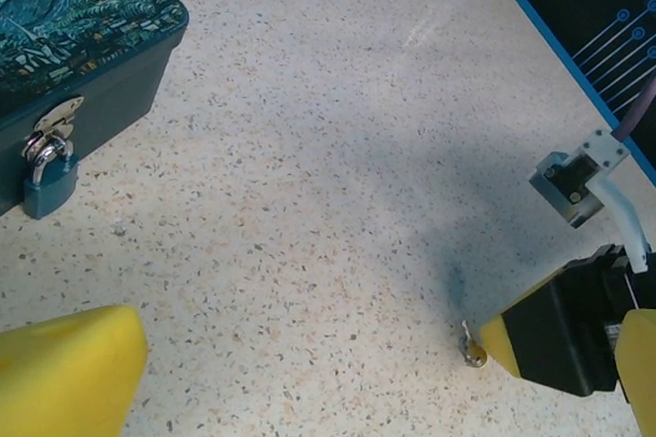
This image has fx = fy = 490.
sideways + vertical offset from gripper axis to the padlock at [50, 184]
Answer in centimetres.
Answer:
To line the gripper up with the padlock at [50, 184] in its own frame, it should move 14.3 cm to the left and 3.3 cm down.
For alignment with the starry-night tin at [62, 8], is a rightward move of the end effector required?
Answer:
no
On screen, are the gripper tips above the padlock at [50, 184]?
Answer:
No.
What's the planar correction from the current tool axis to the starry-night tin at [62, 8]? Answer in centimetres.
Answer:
It's 13.5 cm to the left and 3.6 cm up.
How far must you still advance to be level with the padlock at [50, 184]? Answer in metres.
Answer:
Roughly 0.109 m ahead of the tips.
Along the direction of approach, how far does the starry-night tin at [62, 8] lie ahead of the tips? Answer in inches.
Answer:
5.5 in in the pointing direction.
